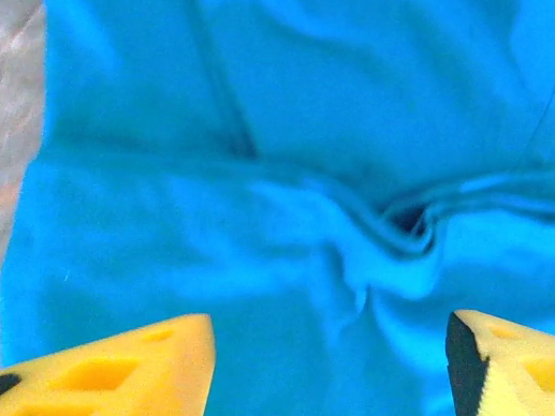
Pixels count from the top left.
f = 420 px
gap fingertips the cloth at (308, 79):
96 millimeters
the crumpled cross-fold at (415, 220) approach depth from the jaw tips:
74 millimeters
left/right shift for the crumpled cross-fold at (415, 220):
Right: 34 millimeters
